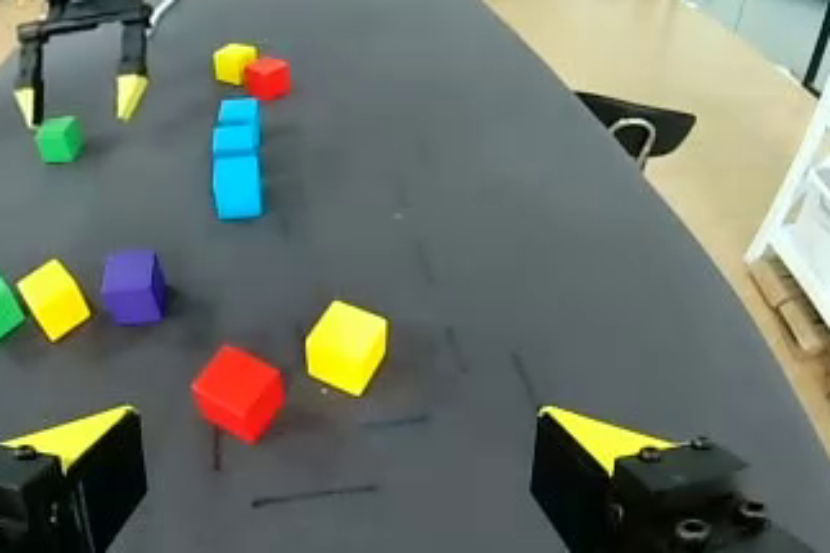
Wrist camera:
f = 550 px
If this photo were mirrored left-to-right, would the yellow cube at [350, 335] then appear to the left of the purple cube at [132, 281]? Yes.
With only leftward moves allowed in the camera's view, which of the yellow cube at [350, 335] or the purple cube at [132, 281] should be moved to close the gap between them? The yellow cube.
